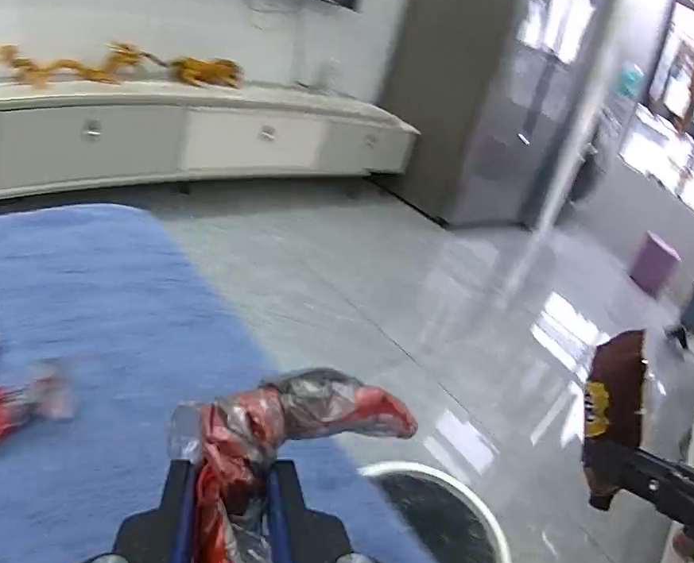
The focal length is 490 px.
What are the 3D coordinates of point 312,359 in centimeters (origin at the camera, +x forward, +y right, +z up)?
(114.9, -8.0, -18.4)

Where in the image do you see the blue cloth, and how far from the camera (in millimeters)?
[82, 288], 356 millimeters

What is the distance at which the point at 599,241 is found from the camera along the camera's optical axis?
3734 mm

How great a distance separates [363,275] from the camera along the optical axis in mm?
1599

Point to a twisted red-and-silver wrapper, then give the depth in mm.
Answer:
(288, 415), 123 mm

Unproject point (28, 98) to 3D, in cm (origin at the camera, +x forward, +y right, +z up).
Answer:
(100.8, -78.6, 51.5)

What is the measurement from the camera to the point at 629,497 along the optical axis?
113.3cm

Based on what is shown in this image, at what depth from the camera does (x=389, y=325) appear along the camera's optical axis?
1.403 m

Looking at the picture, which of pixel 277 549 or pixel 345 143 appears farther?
pixel 345 143

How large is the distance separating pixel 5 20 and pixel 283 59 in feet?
3.603

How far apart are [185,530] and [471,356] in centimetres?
141.0

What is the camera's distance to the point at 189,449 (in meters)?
0.110

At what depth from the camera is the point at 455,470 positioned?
3.279 feet

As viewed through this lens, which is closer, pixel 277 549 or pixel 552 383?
pixel 277 549

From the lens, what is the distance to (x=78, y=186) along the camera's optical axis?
1259 mm

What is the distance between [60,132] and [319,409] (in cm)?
133.1

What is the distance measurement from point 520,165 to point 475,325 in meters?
1.305

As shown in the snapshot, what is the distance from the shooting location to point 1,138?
1.002 meters

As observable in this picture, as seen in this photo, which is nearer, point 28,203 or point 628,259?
point 28,203
